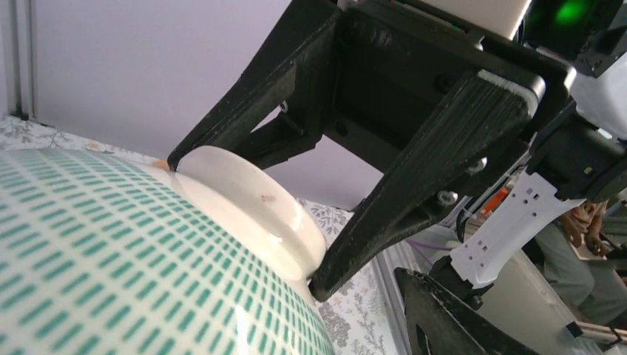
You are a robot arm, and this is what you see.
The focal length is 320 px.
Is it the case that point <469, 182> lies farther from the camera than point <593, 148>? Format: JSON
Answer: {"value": false}
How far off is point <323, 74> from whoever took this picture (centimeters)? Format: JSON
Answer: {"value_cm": 12.8}
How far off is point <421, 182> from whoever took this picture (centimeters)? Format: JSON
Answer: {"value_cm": 8.6}
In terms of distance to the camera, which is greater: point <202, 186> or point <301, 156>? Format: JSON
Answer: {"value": "point <301, 156>"}
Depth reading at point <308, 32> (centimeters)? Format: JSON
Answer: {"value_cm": 10.8}
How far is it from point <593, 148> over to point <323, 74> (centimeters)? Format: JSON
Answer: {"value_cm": 38.2}
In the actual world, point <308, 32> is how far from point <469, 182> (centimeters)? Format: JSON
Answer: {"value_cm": 7.5}
